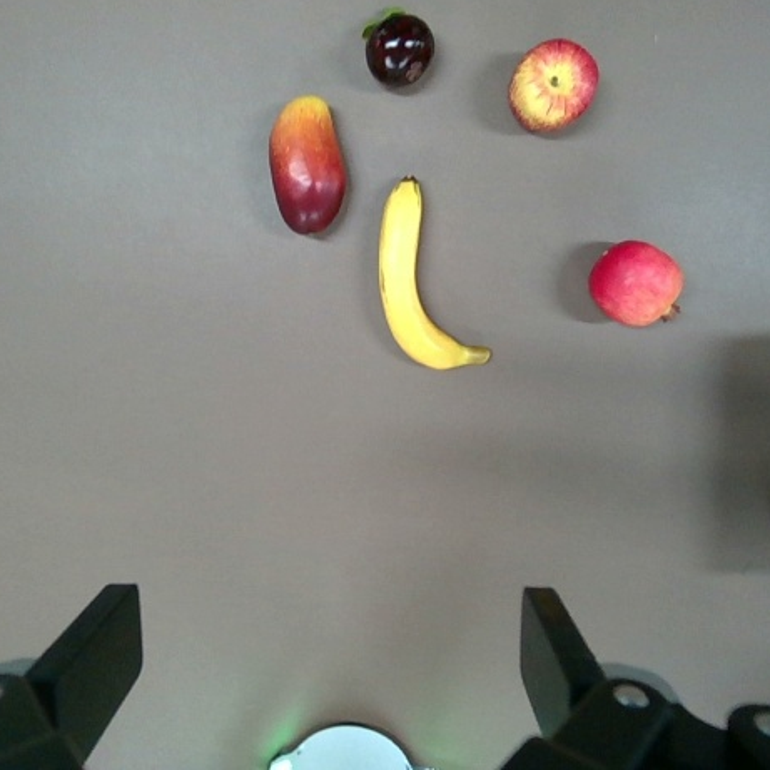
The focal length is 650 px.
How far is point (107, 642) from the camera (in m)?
0.132
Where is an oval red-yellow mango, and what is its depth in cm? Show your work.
Pixel: (308, 169)
Edges: (295, 99), (319, 230)
Size in the image = √((319 - 295)² + (230 - 99)²) = 133 px
Physical size ≈ 11.8 cm
Depth = focal length × physical size / size in the image = 650 × 11.8 / 133 = 57.7 cm
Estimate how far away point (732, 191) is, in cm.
61.2
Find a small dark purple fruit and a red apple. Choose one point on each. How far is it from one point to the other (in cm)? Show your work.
Small dark purple fruit: pixel (401, 44), depth ≈ 55.6 cm
Red apple: pixel (557, 75), depth ≈ 54.0 cm
Difference across the image ≈ 13.4 cm
Depth difference = 55.6 - 54.0 = 1.6 cm
Straight-line distance = √(difference across the image² + depth difference²) = √(13.4² + 1.6²) = 13.5 cm
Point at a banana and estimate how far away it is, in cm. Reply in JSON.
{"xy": [416, 331], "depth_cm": 62.1}
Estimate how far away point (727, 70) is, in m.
0.592
